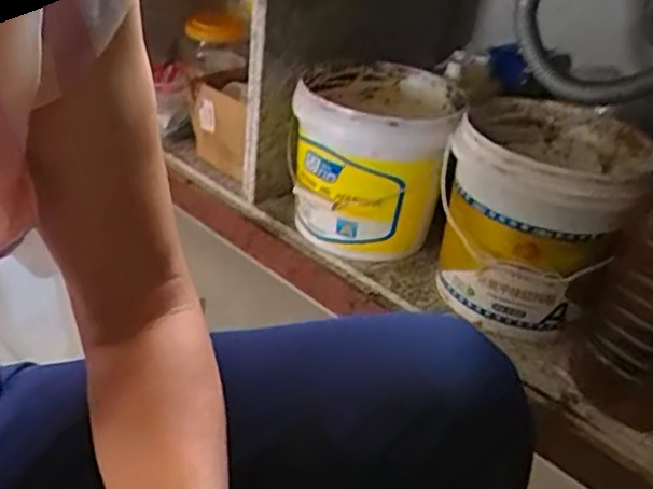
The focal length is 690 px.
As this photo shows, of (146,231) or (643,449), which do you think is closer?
(146,231)

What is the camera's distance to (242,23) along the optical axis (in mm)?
1312

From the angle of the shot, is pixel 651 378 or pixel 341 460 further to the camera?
pixel 651 378

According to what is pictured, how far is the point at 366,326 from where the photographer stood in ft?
1.318

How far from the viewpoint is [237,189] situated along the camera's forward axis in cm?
120.6

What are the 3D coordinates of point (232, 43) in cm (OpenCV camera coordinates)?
(-18.0, -38.3, 131.4)

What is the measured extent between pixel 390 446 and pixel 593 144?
819 mm

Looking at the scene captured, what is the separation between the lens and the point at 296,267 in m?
1.128

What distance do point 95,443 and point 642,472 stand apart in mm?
695

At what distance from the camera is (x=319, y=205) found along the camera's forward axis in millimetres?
1061

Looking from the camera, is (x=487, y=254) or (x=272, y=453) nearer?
(x=272, y=453)

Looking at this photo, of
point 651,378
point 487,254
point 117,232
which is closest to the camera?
point 117,232

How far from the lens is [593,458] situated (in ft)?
2.812

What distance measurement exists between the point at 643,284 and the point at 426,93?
509 mm

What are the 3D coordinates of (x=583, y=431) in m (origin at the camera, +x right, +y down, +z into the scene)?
(0.322, 0.234, 0.862)

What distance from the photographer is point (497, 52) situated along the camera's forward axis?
116.6 centimetres

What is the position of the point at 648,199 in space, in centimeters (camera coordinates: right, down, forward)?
(36.8, -5.1, 78.7)

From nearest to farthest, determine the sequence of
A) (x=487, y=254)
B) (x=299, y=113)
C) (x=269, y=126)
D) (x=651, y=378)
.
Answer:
(x=651, y=378)
(x=487, y=254)
(x=299, y=113)
(x=269, y=126)

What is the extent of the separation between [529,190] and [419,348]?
1.467 ft

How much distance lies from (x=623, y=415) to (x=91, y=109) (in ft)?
2.517

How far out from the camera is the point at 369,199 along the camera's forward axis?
101.2 centimetres

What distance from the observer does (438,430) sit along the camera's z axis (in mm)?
385

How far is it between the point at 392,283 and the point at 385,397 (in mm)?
645
